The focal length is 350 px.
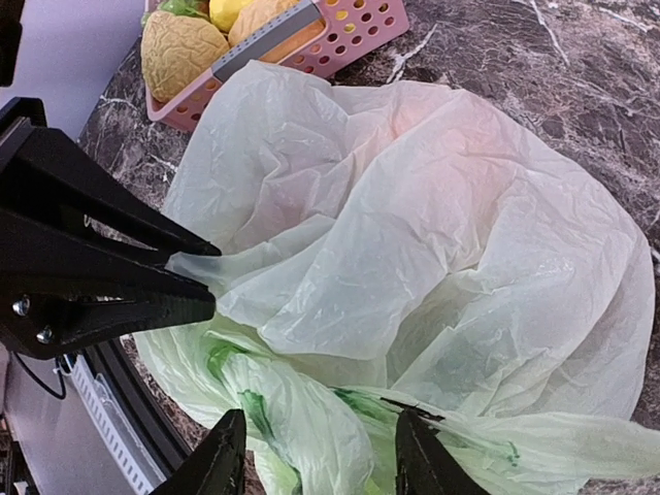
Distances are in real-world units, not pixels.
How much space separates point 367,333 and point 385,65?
0.713ft

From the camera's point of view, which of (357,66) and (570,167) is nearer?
(570,167)

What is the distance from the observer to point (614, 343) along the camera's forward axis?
13.9cm

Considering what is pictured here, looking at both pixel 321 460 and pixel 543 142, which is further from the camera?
pixel 543 142

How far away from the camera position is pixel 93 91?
479mm

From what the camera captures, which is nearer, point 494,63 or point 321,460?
point 321,460

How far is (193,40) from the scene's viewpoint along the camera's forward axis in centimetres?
20.7

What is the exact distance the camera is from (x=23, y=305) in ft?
0.275

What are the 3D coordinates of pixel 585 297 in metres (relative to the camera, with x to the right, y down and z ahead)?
(0.117, 0.022, 0.125)

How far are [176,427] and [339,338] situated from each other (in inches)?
9.83

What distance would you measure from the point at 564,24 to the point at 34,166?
0.323 meters

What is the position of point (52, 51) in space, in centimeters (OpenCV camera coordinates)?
(-43.8, -32.1, 39.7)

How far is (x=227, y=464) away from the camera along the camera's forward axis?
0.212 feet

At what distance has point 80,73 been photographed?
0.455 metres

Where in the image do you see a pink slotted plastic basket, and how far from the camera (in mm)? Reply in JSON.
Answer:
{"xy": [356, 30], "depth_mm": 223}

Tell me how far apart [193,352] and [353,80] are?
22.8cm

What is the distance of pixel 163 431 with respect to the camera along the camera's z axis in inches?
11.04

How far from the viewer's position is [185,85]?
21.9 cm
